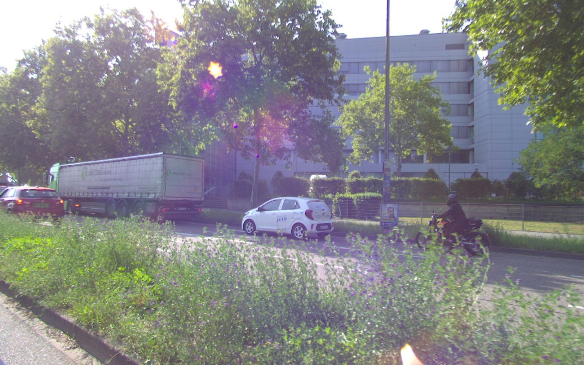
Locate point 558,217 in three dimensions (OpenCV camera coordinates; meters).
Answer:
(20.48, 2.66, 28.54)

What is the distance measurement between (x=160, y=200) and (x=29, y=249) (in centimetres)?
1070

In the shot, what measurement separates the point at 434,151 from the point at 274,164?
93.8 feet

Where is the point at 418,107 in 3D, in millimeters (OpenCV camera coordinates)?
(11772, -6832, 34087)

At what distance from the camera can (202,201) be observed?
1912cm

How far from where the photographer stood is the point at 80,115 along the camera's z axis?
26.8 m

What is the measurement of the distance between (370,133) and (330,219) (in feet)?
81.5

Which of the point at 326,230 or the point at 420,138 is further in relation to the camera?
the point at 420,138

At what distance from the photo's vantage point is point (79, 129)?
2955 cm

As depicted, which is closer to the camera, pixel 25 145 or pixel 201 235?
pixel 201 235

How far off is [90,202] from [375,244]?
19.8m

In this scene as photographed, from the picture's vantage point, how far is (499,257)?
31.1 ft

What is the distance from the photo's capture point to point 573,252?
32.6ft

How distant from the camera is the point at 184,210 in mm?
18359

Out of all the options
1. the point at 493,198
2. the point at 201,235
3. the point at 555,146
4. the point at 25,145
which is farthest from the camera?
the point at 25,145

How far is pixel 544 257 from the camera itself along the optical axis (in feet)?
32.1

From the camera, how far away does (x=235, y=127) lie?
22.9 metres

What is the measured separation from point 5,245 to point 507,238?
42.6 feet

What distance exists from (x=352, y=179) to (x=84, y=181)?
20144mm

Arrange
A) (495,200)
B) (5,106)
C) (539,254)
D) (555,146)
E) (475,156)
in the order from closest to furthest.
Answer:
(539,254) → (555,146) → (495,200) → (5,106) → (475,156)

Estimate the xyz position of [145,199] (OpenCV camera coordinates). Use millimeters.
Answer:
(-7474, 847, 17992)

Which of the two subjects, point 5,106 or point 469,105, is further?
point 469,105

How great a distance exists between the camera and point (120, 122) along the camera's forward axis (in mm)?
28664
